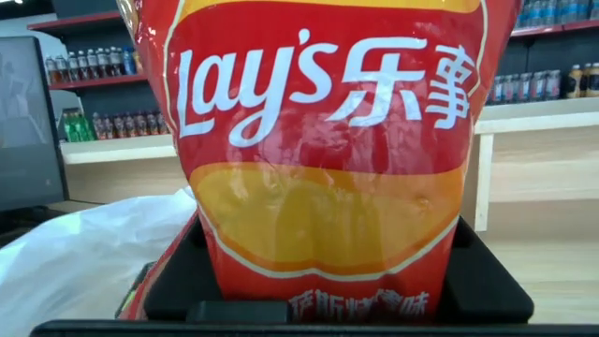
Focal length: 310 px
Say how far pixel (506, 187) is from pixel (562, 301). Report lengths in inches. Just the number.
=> 9.1
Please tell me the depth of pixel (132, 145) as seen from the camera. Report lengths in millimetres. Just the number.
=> 532
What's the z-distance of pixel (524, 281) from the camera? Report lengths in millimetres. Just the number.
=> 358
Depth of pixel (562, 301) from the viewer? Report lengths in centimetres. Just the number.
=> 32.4
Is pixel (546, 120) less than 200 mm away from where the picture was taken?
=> no
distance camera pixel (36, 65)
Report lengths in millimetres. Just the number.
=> 491
